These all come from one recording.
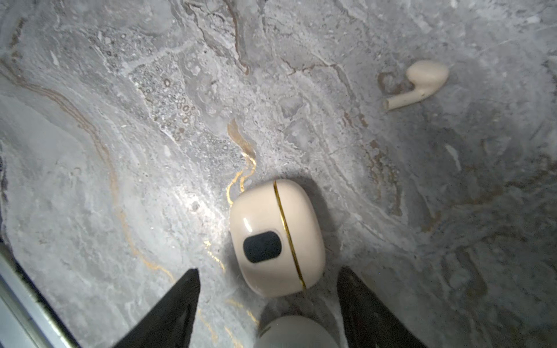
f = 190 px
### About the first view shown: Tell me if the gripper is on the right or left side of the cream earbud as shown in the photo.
Left

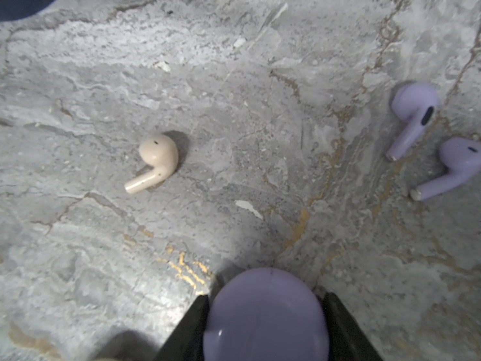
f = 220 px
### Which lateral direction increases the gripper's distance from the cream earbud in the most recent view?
Right

